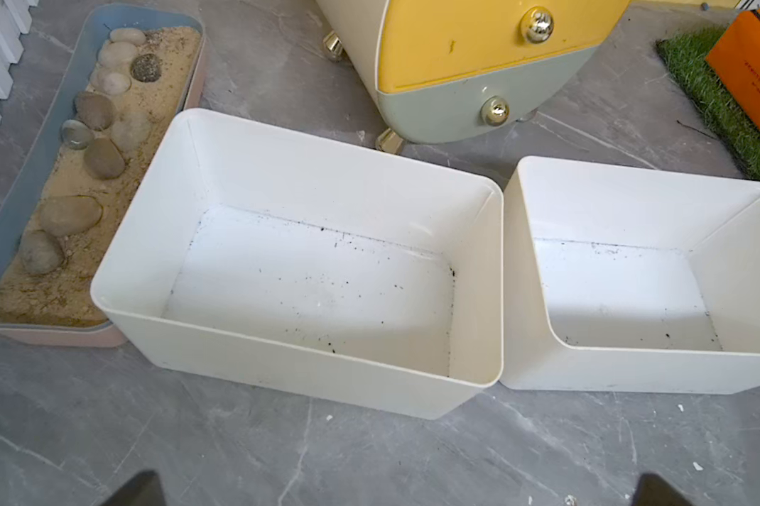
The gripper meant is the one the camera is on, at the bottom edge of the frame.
> What lateral offset do the fingertips have to make up to be aligned with the white box seen at (663,282)?
right: 23.8 cm
> Along the gripper's forward direction, how far do the fingertips have left to the white box seen at (663,282)?
28.8 cm
